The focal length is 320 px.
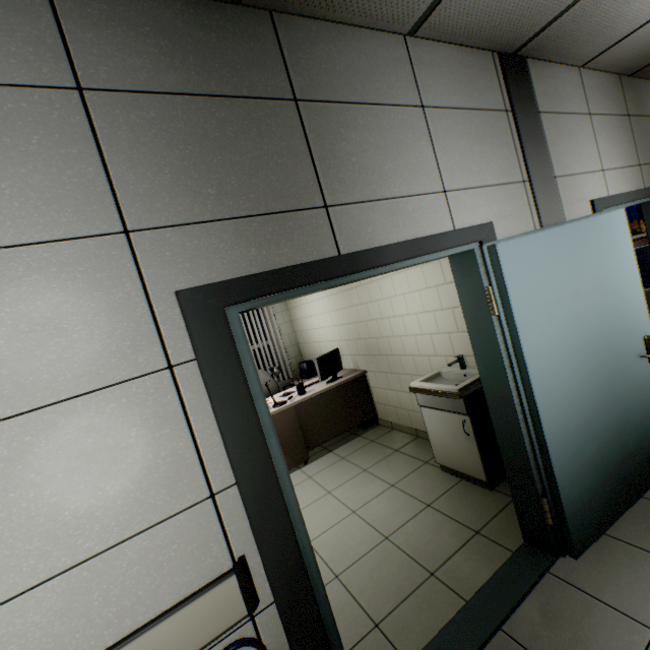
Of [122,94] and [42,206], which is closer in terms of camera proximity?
[42,206]

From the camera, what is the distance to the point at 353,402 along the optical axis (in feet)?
15.8

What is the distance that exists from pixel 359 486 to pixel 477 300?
2480mm

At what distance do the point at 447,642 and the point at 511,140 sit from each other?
3.09 metres

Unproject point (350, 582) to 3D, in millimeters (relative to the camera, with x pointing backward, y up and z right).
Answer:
(-2369, -1877, 189)

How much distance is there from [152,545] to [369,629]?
169 centimetres

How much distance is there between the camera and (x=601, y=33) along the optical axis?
2326mm

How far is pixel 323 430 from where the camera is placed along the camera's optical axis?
14.9 ft

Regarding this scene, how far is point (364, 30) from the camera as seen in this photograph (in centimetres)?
168

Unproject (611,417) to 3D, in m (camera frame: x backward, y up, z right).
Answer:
(-2.24, -0.64, 1.98)

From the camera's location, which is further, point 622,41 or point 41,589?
point 622,41

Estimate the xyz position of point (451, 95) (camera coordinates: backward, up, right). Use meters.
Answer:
(-1.96, 1.38, 0.76)

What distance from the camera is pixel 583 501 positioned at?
208cm

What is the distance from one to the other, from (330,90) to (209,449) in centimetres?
168

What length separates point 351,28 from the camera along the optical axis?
1.65 meters

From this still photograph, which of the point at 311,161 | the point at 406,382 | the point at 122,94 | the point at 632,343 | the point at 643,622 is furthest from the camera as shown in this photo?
the point at 406,382

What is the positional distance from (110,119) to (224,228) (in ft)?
1.65

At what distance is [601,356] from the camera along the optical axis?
2236 mm

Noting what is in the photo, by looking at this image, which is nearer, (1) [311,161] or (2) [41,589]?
(2) [41,589]

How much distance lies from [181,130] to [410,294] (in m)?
2.86

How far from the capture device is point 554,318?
6.76 ft

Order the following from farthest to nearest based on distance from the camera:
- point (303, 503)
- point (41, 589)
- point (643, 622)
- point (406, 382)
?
point (406, 382), point (303, 503), point (643, 622), point (41, 589)

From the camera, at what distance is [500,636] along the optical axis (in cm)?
177
